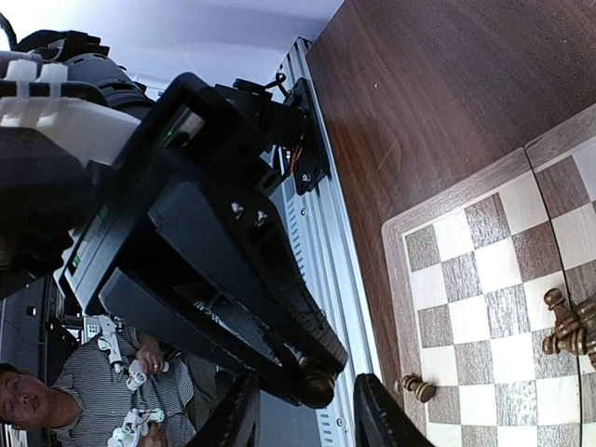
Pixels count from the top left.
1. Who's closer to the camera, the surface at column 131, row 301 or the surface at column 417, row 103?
It looks like the surface at column 131, row 301 is nearer.
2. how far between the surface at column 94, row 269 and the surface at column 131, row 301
They're about 2.0 cm apart.
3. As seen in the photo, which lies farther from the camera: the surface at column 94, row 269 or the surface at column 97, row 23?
the surface at column 97, row 23
